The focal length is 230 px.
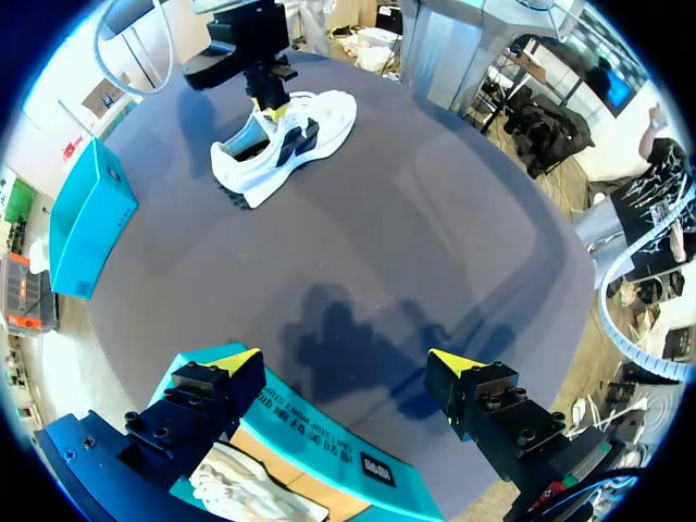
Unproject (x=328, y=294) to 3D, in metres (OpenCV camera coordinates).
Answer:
(-0.025, 0.040, 0.324)

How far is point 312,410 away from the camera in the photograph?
270 mm

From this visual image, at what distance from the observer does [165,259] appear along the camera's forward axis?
1.078ft

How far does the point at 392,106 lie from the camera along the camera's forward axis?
41.0 centimetres

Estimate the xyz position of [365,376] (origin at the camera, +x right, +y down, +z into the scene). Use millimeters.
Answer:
(28, 157, 299)

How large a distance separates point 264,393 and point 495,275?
38.9cm

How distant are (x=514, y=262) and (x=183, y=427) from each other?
1.536ft

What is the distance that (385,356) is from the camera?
0.31m

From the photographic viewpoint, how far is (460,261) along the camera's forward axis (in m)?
0.34

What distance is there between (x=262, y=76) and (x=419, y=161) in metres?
0.30

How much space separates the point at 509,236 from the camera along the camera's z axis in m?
0.35

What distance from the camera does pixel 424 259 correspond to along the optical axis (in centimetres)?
33.8

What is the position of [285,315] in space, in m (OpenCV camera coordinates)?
(-0.087, 0.072, 0.315)

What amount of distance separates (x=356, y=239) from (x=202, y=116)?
20.23 inches

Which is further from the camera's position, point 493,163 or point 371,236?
point 493,163

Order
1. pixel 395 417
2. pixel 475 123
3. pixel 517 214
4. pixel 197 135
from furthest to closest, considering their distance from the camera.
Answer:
pixel 475 123 → pixel 197 135 → pixel 517 214 → pixel 395 417

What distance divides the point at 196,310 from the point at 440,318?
38.6 cm

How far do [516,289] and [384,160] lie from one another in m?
0.33

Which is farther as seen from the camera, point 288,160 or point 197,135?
point 197,135

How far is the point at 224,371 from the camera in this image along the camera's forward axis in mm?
74

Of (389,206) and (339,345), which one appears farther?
(389,206)

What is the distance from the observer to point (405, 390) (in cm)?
29.5

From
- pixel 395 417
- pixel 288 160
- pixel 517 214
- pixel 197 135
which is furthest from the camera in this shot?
pixel 197 135
